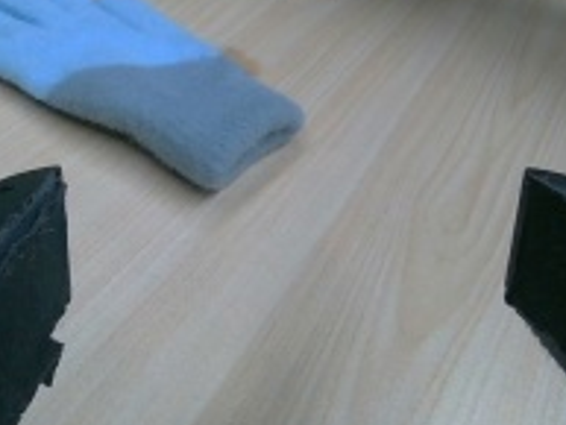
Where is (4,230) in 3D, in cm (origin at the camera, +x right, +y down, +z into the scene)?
(-3.4, 0.2, 7.5)

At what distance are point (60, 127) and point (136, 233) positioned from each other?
5.1cm

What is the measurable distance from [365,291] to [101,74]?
11.1 centimetres

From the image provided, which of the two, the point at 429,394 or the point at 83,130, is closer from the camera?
the point at 429,394

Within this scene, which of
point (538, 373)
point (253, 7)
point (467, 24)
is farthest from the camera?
point (467, 24)

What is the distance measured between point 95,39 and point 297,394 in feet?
0.47

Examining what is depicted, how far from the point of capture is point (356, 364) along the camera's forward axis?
0.579ft

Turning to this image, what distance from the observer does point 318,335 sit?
179 mm

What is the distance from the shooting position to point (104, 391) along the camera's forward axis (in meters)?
0.15

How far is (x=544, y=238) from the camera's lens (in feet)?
0.30

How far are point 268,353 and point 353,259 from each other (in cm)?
4.6

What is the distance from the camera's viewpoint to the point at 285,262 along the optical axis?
0.636 feet

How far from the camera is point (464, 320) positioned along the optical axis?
198 mm

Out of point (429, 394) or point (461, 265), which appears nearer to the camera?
point (429, 394)

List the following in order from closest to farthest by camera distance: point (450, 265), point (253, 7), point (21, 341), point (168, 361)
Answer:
point (21, 341)
point (168, 361)
point (450, 265)
point (253, 7)

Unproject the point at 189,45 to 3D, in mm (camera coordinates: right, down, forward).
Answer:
(-36, -65, 240)

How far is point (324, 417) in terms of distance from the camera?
16.3 centimetres

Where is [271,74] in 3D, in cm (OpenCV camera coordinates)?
(-0.5, -5.7, 25.9)

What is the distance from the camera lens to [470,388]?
0.595ft

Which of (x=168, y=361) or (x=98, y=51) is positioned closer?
(x=168, y=361)

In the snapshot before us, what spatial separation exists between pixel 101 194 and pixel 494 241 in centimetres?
13.3

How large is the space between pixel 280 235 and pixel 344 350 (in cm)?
4.1

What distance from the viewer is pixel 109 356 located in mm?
158
